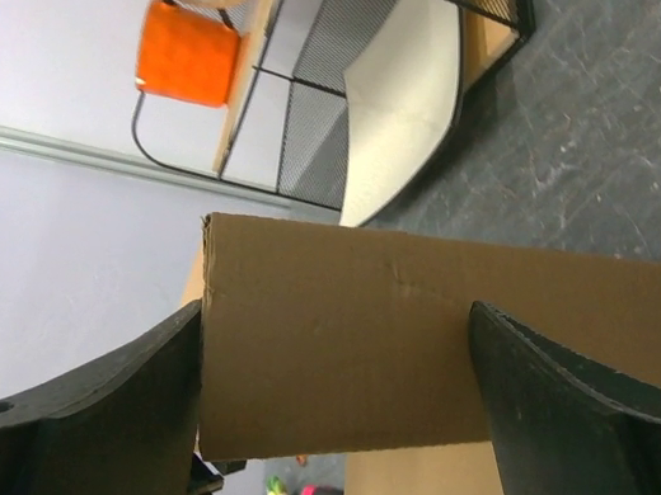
the spot at (226, 175) rearward offset from the spot at (332, 267): 81.9 cm
the spot at (561, 137) rearward offset from the spot at (451, 342): 13.3 cm
the spot at (585, 221) rearward offset from the spot at (306, 295): 11.5 cm
sensor-to-spot at (56, 111) distance: 80.3 cm
3D distance between the spot at (56, 111) and the spot at (306, 295): 83.1 cm
